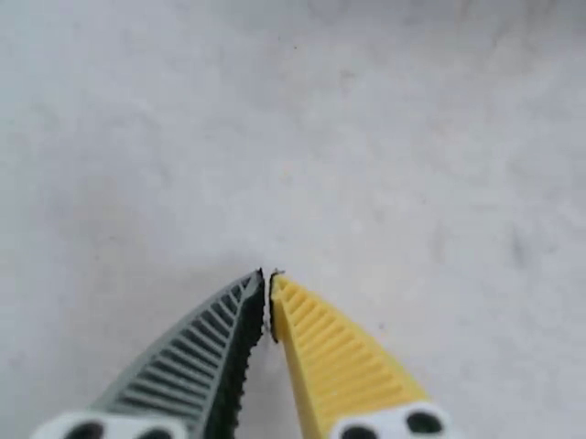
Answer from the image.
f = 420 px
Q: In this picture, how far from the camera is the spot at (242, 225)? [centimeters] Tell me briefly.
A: About 15.9 cm from the camera.
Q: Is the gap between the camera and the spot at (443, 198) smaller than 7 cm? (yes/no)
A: No
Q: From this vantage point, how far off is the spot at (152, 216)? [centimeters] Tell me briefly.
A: 16.3 cm or so.
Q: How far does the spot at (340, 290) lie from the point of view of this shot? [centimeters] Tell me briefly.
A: Maybe 15.7 cm.
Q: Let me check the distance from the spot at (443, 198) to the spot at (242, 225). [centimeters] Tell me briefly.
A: 7.6 cm or so.
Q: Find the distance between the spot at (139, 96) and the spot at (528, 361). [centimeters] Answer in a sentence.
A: It's about 17.8 cm.
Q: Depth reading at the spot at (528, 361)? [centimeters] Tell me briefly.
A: 15.2 cm or so.
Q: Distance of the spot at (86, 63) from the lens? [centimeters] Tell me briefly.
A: 16.8 cm from the camera.
